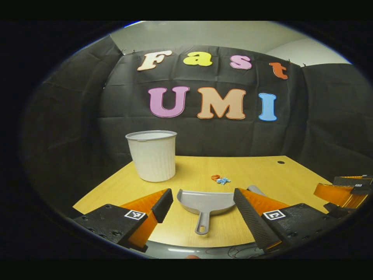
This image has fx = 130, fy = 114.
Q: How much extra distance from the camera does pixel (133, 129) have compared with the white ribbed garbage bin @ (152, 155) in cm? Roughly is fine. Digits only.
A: 29
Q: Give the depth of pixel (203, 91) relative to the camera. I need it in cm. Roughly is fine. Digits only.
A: 67
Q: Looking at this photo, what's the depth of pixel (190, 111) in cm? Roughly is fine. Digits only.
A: 70
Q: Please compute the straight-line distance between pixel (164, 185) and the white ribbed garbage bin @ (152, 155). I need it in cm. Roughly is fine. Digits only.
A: 14
